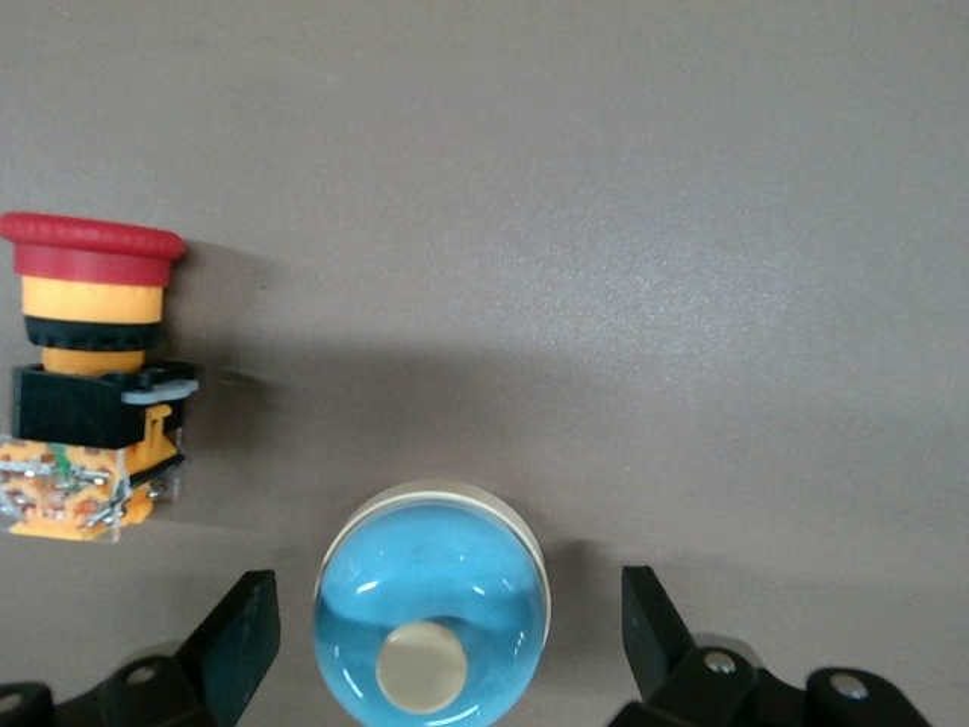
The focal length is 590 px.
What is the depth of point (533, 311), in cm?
16.4
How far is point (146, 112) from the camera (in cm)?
16.1
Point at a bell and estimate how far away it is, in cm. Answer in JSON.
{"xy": [94, 333], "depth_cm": 13.7}
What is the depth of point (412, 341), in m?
0.16
